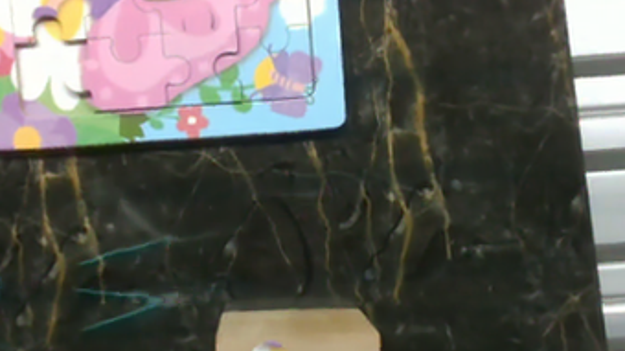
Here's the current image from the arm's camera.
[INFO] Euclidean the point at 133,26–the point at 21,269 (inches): 4.4
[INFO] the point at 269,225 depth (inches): 13.7
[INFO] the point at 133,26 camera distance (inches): 13.6
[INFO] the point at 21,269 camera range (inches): 13.4
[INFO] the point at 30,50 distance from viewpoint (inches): 13.5
